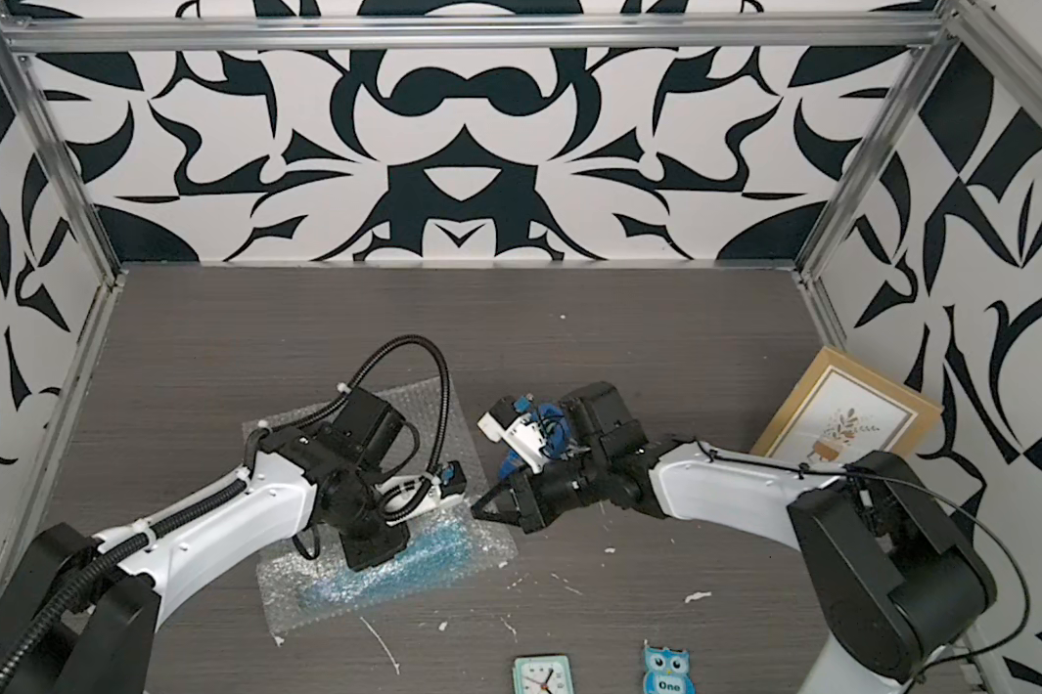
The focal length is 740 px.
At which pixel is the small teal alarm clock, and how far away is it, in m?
(543, 680), 0.806 m
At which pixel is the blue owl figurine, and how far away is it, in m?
(668, 683), 0.811 m
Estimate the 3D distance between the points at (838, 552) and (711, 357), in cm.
66.3
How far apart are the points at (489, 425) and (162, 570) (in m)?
0.450
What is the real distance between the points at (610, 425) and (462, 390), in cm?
32.5
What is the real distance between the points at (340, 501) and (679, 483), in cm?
30.4
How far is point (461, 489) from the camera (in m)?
0.788
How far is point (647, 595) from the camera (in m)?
0.890
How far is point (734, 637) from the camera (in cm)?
86.7
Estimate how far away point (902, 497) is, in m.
0.512
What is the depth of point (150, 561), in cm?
47.8
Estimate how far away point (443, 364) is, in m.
0.770
